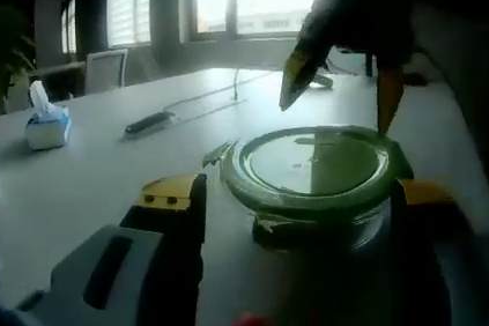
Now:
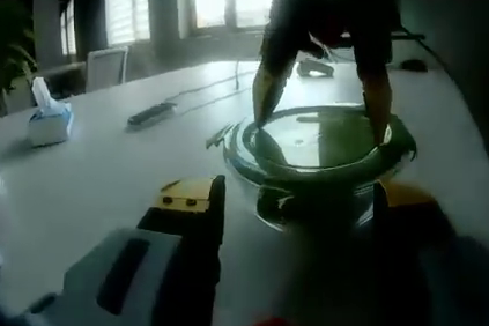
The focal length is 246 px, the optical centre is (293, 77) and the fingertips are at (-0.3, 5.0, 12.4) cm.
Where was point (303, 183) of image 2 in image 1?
[299, 209]
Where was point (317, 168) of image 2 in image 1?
[312, 195]
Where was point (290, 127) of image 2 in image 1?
[287, 149]
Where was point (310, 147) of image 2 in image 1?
[306, 172]
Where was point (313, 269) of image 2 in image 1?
[306, 294]
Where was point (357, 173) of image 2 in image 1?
[353, 203]
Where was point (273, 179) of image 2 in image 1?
[268, 205]
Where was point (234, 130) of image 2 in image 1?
[231, 149]
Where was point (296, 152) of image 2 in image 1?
[292, 176]
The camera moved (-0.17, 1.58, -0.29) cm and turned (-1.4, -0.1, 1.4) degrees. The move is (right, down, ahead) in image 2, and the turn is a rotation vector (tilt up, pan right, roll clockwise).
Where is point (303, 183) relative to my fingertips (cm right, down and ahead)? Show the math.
Match in image 1: (299, 209)
Lens distortion: too large to triangulate
Estimated depth ≈ 14.2 cm
Right of the camera ≈ 0.6 cm
Down from the camera ≈ 6.6 cm
Offset = (right, down, depth) - fingertips = (0.6, 6.6, 14.2) - (-0.3, 5.0, 12.4) = (0.9, 1.6, 1.8) cm
Between the fingers? no
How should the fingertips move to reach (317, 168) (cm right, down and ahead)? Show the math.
Match in image 1: (312, 195)
Lens distortion: too large to triangulate
Estimated depth ≈ 15.8 cm
Right of the camera ≈ 1.6 cm
Down from the camera ≈ 6.2 cm
Offset = (right, down, depth) - fingertips = (1.6, 6.2, 15.8) - (-0.3, 5.0, 12.4) = (1.9, 1.2, 3.4) cm
Between the fingers? no
